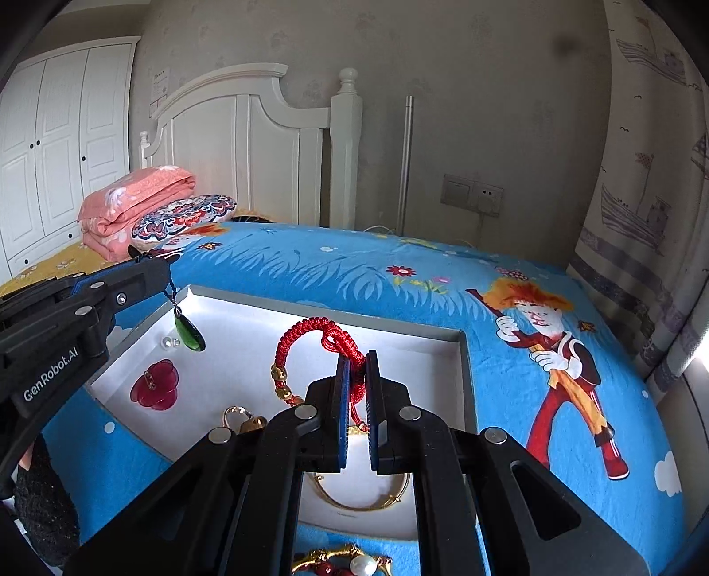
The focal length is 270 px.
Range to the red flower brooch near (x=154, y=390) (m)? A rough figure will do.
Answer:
~0.16 meters
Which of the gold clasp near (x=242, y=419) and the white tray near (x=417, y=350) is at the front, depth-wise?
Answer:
the gold clasp
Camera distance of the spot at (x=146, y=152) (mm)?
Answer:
~1195 millimeters
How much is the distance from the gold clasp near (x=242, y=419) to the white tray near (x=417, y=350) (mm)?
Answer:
~159 millimeters
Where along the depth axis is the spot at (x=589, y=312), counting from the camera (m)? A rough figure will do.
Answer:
~0.32 meters
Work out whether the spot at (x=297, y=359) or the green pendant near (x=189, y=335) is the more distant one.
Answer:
the spot at (x=297, y=359)
